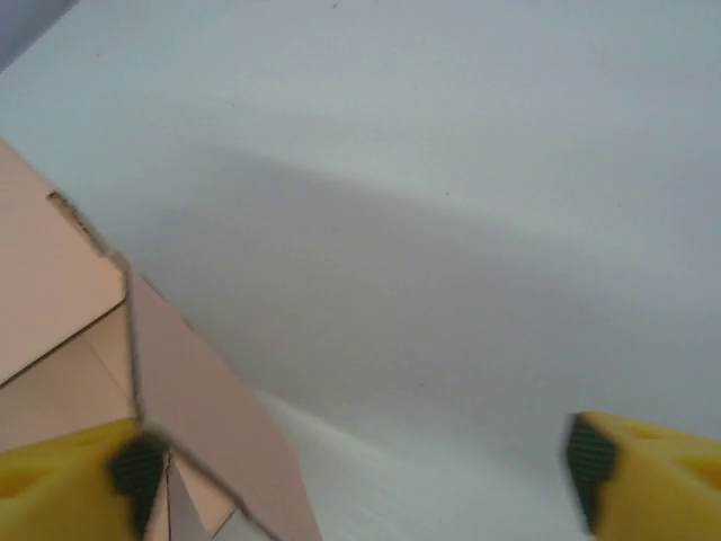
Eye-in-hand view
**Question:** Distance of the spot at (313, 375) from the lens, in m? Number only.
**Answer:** 0.242

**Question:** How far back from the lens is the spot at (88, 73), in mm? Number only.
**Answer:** 481

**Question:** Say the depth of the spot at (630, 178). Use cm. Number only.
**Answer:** 25.6

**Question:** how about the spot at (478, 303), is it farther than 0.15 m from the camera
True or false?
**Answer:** true

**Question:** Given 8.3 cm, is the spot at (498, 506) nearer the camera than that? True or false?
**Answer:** false

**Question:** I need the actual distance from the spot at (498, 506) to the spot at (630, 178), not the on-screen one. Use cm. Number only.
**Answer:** 19.6

